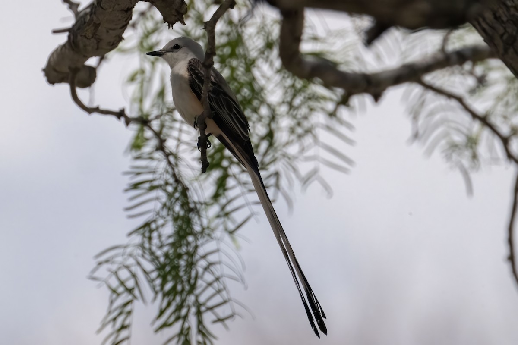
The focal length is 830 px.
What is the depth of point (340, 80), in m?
0.912
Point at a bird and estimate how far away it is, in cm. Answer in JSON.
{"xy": [233, 142], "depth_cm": 73.9}
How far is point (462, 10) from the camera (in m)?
0.659
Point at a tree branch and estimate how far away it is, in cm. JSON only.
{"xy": [362, 79], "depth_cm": 93.3}
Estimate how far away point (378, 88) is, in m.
0.949
